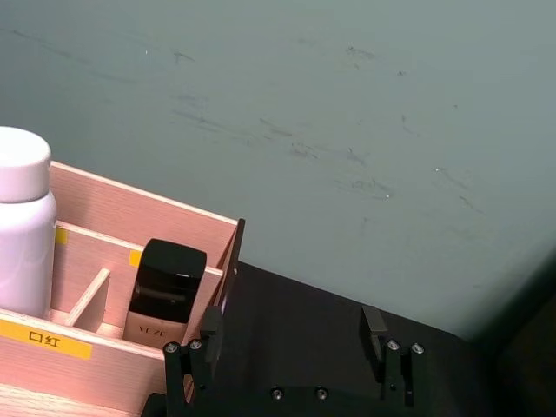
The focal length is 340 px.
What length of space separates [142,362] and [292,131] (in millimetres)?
278

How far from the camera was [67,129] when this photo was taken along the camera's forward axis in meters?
0.41

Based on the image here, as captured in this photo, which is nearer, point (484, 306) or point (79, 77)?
point (79, 77)

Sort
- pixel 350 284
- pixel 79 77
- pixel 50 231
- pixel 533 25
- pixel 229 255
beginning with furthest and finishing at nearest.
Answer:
pixel 350 284
pixel 79 77
pixel 533 25
pixel 229 255
pixel 50 231

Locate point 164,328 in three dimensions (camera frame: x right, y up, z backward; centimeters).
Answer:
(-7.1, -7.6, -21.7)

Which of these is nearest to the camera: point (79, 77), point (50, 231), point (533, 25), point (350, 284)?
point (50, 231)

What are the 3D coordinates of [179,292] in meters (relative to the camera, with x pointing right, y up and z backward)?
(-0.057, -0.050, -0.202)

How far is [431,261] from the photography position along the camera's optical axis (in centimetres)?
45.7

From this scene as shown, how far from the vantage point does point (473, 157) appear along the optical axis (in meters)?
0.39

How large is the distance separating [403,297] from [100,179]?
16.45 inches

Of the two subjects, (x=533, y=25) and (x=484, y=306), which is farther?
(x=484, y=306)

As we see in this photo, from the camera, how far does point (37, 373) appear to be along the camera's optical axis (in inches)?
7.90

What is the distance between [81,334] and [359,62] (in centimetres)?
33.4

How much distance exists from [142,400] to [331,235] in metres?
0.30

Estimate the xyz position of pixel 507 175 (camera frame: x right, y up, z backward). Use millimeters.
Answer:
(269, 38, -394)

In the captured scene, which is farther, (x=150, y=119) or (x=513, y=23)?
(x=150, y=119)

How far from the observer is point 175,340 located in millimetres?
222

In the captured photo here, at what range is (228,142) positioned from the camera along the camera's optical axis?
399 millimetres

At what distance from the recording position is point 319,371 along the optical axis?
13.84 inches

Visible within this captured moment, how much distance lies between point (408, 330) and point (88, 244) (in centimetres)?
40.9

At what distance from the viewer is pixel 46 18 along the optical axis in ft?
1.15

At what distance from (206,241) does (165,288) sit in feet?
0.29

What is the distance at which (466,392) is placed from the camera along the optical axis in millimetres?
405
